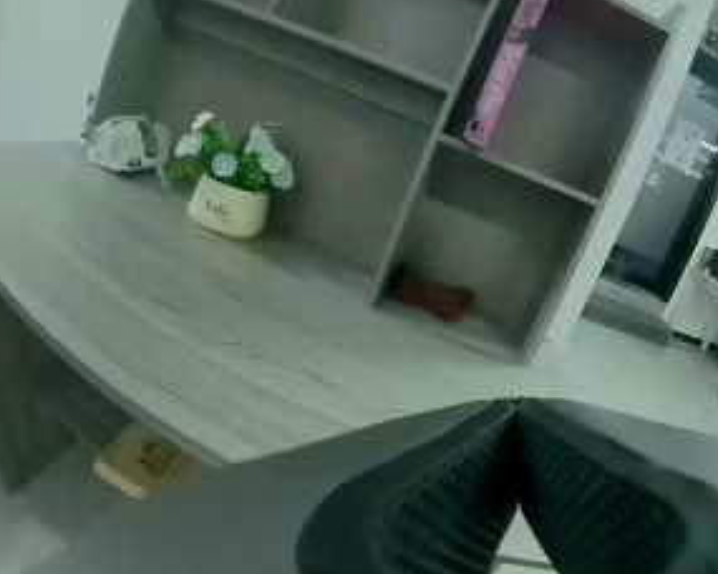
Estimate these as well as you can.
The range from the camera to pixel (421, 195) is 59.1 cm.
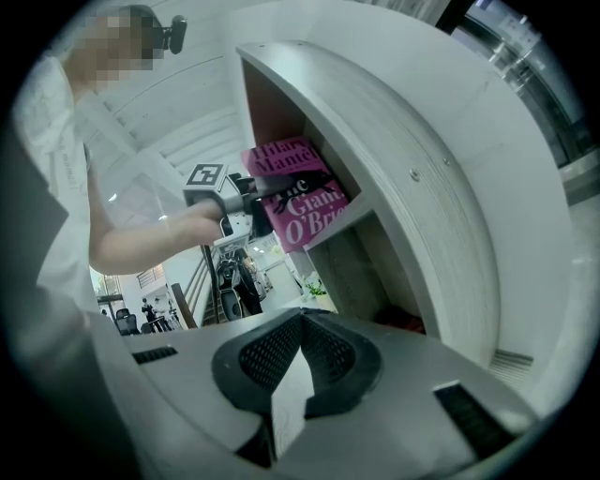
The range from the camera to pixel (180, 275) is 291.5 cm.
